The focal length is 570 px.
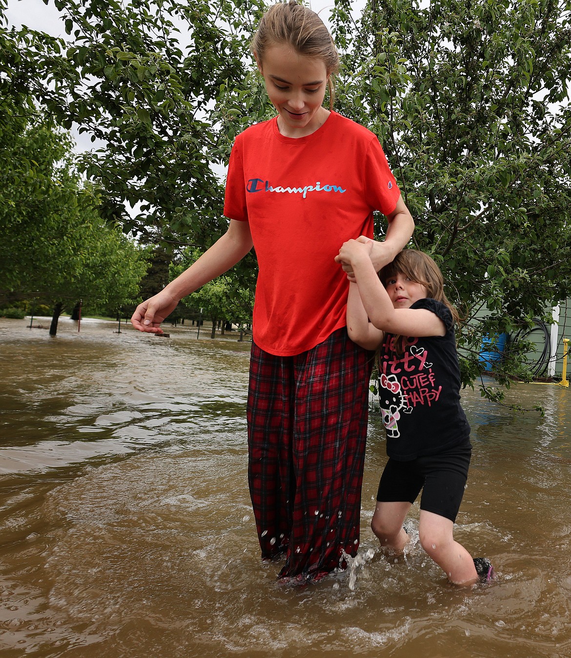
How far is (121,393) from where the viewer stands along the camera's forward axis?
7.99 m

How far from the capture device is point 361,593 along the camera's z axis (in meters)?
2.06

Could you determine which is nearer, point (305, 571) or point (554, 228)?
point (305, 571)

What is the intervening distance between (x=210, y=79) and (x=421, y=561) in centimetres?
456

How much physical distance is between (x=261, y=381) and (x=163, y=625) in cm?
86

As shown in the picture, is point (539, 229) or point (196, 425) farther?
point (196, 425)

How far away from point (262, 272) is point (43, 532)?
173 cm

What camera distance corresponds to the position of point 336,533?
6.59 ft

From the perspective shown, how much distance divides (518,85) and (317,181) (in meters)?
3.81

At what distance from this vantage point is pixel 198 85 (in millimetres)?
5230

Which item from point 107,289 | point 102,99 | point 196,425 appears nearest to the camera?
point 102,99

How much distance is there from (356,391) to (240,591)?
85 centimetres

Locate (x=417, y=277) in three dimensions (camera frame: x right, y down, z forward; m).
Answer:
(0.52, -0.20, 2.24)

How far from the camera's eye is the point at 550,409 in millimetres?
8258

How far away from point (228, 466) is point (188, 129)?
267cm

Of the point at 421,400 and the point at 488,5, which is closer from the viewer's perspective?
the point at 421,400

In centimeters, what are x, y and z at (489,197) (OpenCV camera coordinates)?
(154, -99, 431)

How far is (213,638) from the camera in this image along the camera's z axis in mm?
1765

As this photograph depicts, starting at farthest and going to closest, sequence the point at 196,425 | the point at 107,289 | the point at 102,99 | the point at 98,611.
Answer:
1. the point at 107,289
2. the point at 196,425
3. the point at 102,99
4. the point at 98,611

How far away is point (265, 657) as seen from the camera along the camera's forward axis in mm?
1654

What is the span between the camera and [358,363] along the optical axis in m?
2.04

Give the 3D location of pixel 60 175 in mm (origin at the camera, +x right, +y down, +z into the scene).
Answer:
(-5242, -3572, 13320)

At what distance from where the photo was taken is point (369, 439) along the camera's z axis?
5.71 meters
